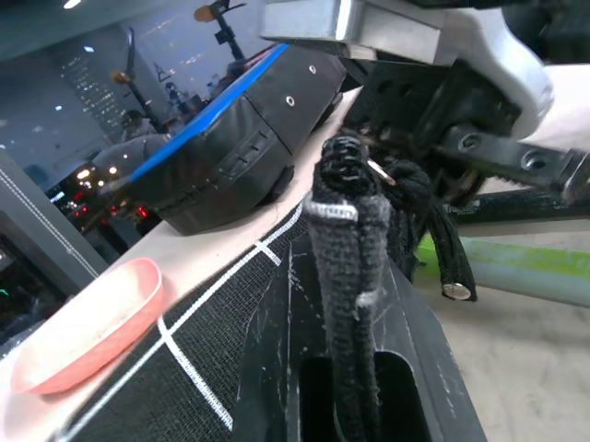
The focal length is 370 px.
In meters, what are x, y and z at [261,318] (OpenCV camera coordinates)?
(-0.006, 0.017, 0.069)

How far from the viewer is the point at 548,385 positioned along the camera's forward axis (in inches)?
5.45

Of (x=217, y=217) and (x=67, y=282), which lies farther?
(x=67, y=282)

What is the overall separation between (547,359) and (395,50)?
0.439ft

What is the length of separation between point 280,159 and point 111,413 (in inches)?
13.38

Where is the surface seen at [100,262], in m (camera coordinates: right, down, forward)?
(-0.390, 0.074, 0.734)

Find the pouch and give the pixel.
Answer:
(354, 275)

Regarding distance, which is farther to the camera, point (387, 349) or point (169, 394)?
point (169, 394)

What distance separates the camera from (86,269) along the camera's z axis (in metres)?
0.751

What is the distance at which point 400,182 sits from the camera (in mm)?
132

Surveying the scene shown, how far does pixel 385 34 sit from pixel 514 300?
142 millimetres

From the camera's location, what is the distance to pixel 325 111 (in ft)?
1.829

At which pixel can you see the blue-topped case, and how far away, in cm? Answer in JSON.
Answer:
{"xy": [231, 138], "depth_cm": 37.9}

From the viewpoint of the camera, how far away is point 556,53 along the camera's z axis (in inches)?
5.42

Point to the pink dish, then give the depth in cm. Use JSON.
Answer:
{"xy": [82, 321], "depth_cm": 35.9}

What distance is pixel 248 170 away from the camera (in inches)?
15.30

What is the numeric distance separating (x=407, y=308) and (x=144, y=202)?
1.525 feet

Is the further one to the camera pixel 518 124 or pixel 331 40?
pixel 518 124

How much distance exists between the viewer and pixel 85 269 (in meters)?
0.751

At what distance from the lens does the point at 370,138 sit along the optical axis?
14.7cm
